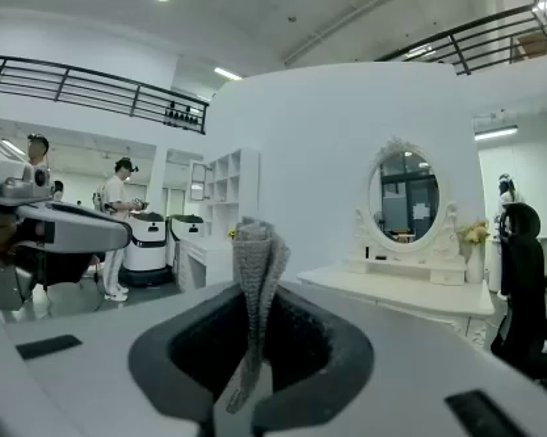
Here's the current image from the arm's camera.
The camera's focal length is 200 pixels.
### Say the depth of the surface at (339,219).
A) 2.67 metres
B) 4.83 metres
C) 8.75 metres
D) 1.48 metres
D) 1.48 metres

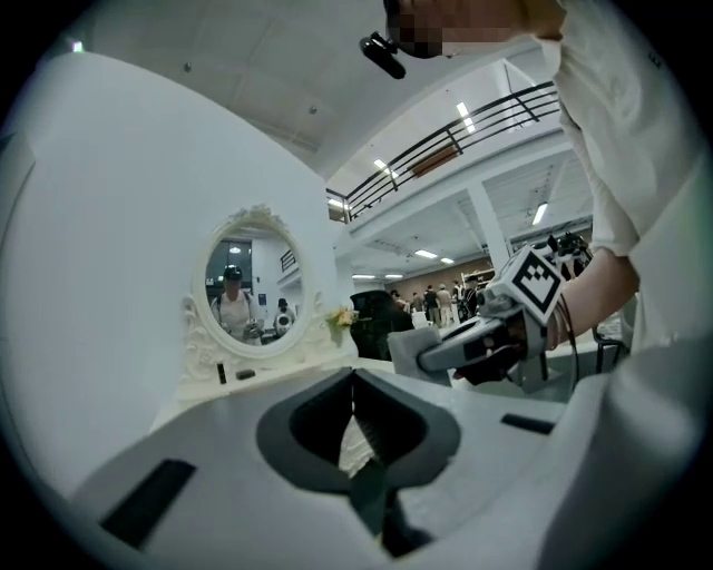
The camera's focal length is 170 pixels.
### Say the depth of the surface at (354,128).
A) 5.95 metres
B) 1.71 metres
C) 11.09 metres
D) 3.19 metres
D) 3.19 metres

